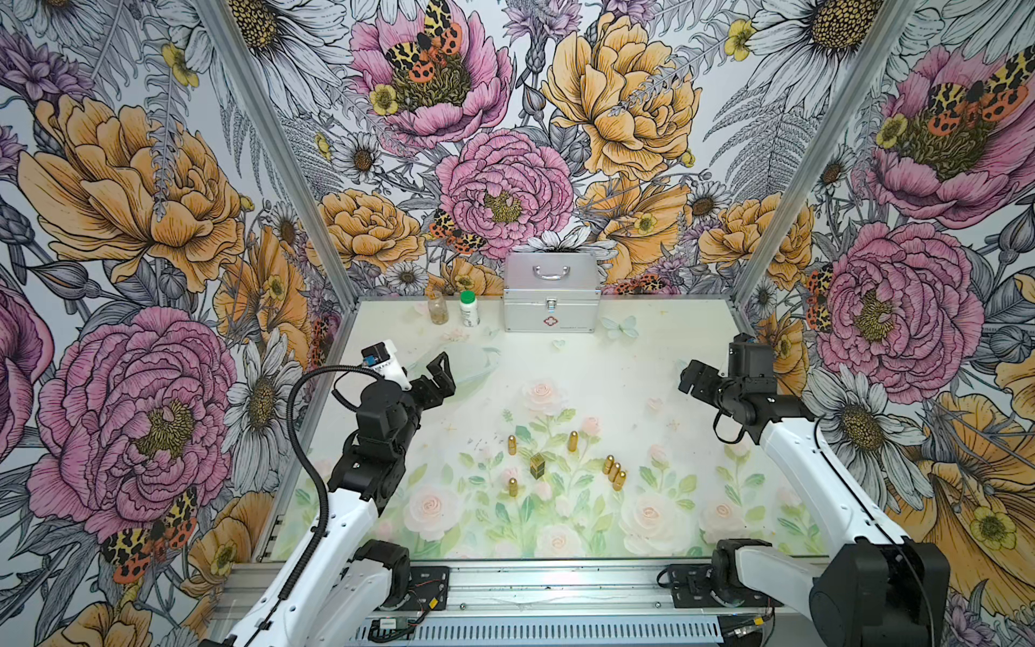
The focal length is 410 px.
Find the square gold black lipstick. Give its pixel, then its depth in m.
(536, 463), 0.840 m
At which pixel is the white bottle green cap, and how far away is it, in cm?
(468, 305), 111.8 cm
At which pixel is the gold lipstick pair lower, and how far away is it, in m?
(617, 478), 0.847 m
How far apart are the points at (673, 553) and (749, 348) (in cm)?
44.0
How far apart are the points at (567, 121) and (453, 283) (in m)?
0.564
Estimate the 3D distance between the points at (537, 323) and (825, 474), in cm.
74.8
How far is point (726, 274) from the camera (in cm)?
123.3
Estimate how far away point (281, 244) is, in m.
0.940
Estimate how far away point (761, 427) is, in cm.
57.3
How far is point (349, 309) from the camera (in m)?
1.269
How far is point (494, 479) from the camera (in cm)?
89.2
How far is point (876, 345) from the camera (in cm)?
79.5
